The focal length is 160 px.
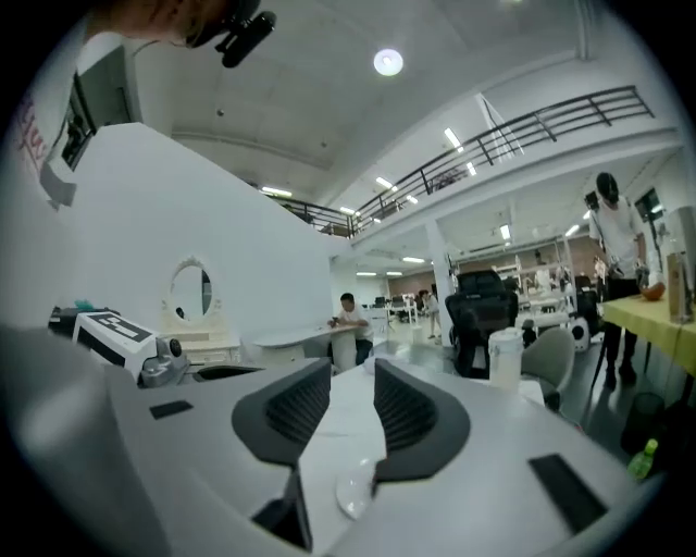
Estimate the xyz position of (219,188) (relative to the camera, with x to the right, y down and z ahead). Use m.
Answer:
(-1.670, -1.133, 1.597)

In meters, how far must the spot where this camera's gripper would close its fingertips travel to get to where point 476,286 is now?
1.23

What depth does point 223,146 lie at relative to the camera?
3.58m

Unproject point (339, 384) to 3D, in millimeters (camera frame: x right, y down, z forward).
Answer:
(-44, 415, 575)

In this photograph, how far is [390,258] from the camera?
5.44m

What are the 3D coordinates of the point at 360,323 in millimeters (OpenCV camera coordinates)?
(117, 568, 2004)

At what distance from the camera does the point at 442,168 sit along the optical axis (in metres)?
3.06

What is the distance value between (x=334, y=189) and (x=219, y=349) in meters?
6.33

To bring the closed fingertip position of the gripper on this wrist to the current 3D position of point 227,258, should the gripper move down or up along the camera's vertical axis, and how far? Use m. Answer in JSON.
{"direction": "up", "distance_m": 0.280}

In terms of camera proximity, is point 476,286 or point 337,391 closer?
point 337,391

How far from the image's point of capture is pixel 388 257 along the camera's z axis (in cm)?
537.4

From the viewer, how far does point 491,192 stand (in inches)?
81.17

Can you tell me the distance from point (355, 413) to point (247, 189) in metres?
2.56

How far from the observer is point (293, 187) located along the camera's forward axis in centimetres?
645.7

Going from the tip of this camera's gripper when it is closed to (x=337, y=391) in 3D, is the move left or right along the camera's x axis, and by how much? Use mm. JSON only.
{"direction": "left", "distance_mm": 42}

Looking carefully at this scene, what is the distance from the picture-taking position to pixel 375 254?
17.226 feet

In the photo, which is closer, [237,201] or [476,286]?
[476,286]

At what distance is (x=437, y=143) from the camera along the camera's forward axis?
13.132 feet

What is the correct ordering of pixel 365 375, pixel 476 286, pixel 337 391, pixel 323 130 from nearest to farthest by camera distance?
1. pixel 337 391
2. pixel 365 375
3. pixel 476 286
4. pixel 323 130

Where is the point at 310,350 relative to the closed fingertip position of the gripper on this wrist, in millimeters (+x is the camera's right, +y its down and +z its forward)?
(-538, 924, 1962)

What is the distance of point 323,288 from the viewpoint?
2.38 meters

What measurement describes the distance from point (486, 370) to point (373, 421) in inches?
41.97

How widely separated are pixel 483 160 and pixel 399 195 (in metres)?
2.24

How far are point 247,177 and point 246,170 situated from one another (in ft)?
1.45

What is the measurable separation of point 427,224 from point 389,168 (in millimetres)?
3669

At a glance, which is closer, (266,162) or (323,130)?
(323,130)

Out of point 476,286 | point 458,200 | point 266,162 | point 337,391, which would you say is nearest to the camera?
point 337,391
